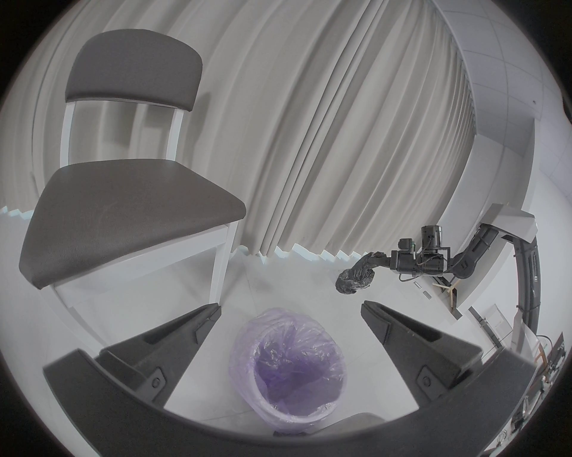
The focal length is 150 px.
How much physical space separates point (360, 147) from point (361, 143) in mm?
27

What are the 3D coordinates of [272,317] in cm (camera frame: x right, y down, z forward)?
(-3.2, 21.4, 34.2)

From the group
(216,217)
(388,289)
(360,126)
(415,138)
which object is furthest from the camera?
(388,289)

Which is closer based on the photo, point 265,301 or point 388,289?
point 265,301

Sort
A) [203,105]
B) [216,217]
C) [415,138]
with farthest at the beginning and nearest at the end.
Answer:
[415,138], [203,105], [216,217]

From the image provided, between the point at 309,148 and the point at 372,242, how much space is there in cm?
115.4

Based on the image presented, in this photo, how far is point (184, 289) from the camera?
51.2 centimetres

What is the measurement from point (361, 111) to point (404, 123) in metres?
0.41

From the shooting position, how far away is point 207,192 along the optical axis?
289 mm

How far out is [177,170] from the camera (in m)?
0.33

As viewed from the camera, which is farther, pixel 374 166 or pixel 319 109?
pixel 374 166

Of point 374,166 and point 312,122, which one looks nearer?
point 312,122

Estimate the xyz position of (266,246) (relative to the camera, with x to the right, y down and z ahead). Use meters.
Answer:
(-0.101, 0.093, 0.827)

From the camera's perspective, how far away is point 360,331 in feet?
2.15

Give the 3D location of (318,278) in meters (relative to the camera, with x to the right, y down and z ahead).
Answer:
(0.205, 0.304, 0.913)

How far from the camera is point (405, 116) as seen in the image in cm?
69.1

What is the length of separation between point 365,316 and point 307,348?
33.7cm

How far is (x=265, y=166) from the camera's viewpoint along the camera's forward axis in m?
0.67

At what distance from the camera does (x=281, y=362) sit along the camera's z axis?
0.32 metres

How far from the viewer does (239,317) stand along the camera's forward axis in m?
0.53

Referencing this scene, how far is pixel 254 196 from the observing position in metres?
0.73

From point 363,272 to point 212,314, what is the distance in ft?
1.46

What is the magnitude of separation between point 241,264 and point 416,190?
1.63 m
